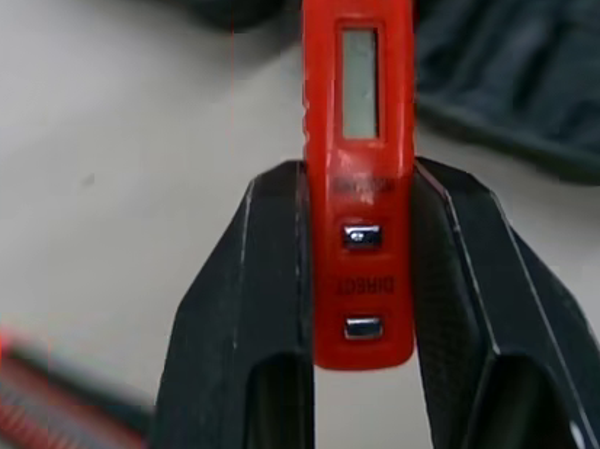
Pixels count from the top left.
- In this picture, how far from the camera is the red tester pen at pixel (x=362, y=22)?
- That's 91 mm.
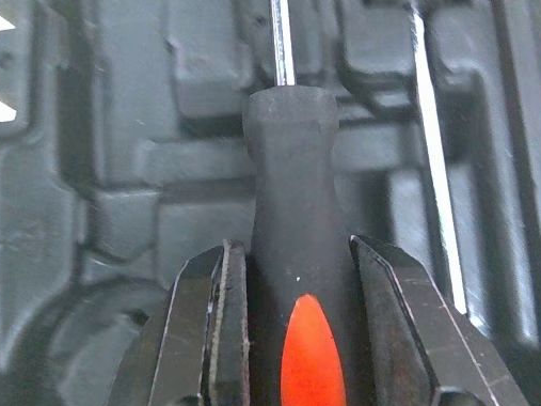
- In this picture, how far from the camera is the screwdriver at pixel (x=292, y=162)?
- That's 84 mm.
